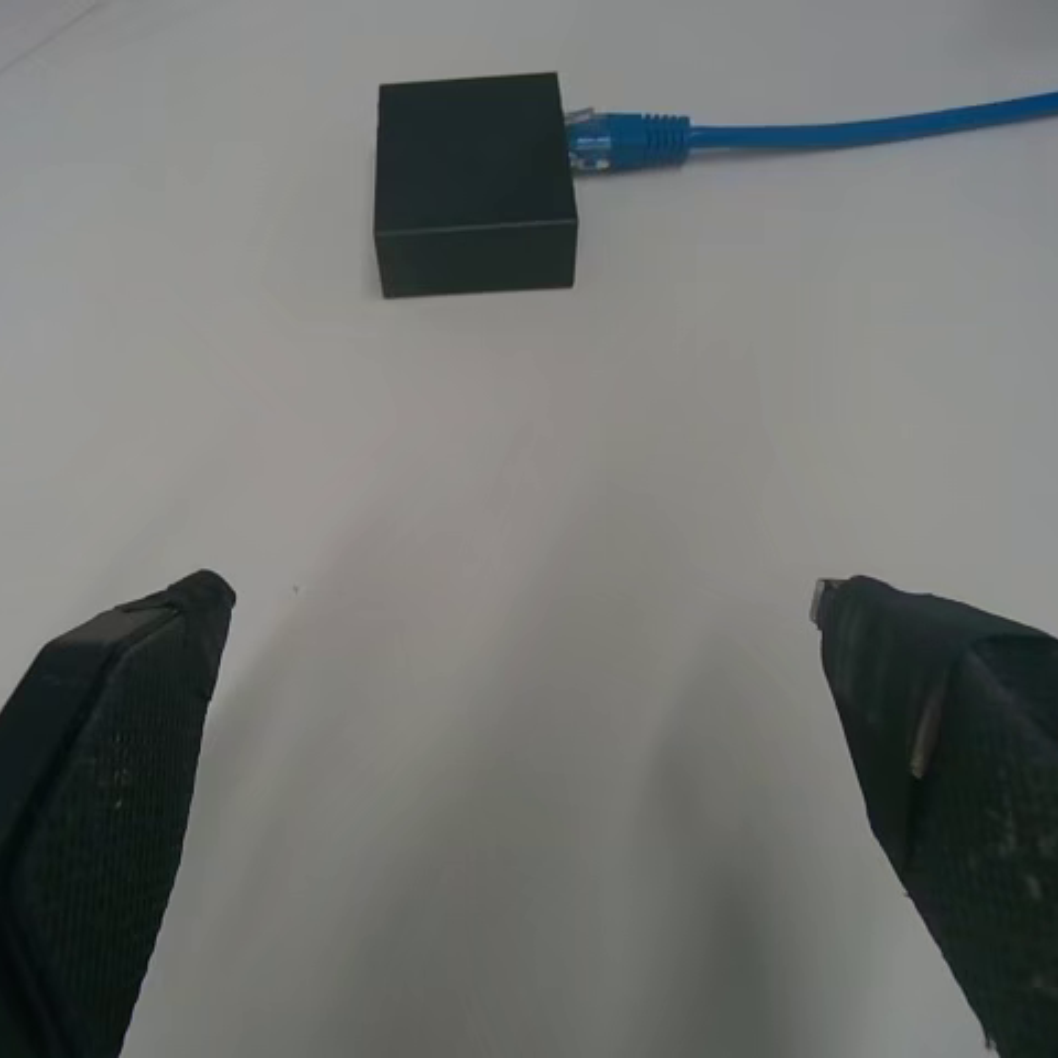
Prompt: Measure the width of the small black box at [474, 192] from the image. Report lengths in cm.
Response: approx. 4.3 cm

Prompt: Distance of the small black box at [474, 192] from the lens? Report lengths in cm.
Response: approx. 19.1 cm

